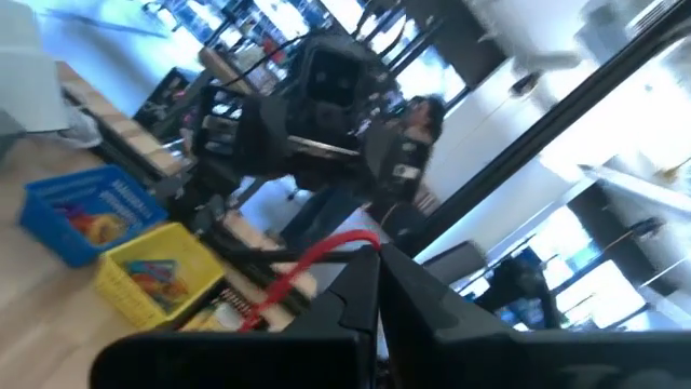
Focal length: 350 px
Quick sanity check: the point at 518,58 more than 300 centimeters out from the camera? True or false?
true
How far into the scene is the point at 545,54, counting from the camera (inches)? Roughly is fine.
~144 inches
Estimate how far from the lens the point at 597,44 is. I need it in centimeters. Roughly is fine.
~263 centimeters
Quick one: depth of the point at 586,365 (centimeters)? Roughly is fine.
~4 centimeters
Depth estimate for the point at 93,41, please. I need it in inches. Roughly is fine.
~108 inches
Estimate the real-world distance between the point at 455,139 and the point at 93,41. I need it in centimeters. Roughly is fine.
~382 centimeters
